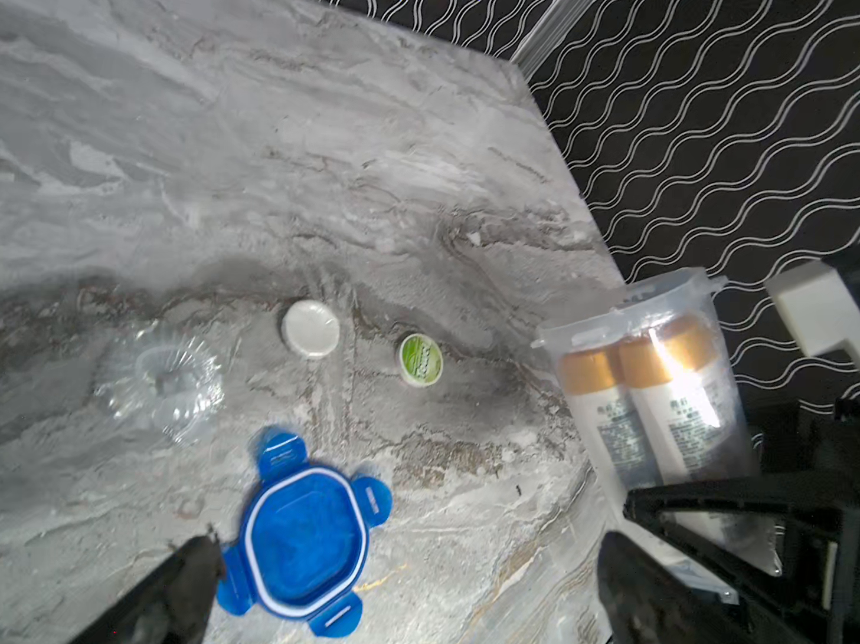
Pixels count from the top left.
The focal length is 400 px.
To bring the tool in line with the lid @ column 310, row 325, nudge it left.
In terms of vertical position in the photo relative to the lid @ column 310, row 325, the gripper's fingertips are further down.
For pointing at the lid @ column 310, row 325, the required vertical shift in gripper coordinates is down.
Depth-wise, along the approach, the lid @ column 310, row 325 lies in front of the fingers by 21.5 cm.
